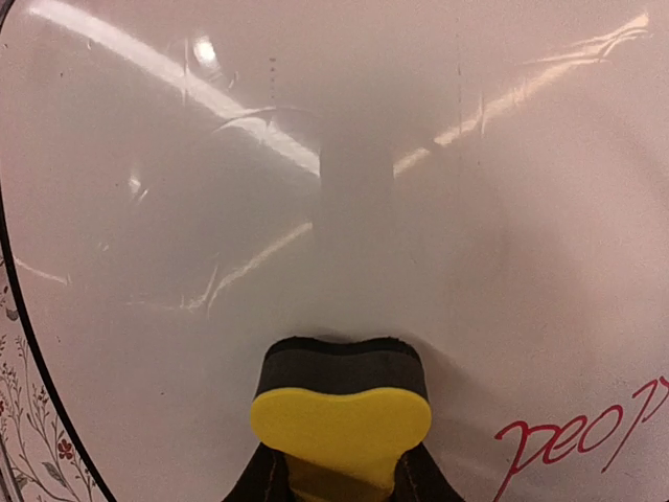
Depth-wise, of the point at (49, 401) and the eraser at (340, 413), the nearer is the eraser at (340, 413).
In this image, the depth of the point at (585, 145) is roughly 7.9 centimeters.
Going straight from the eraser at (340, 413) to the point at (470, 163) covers 6.5 centimeters.
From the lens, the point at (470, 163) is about 8.2 centimeters away.
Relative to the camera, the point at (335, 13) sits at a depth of 7.6 centimeters.
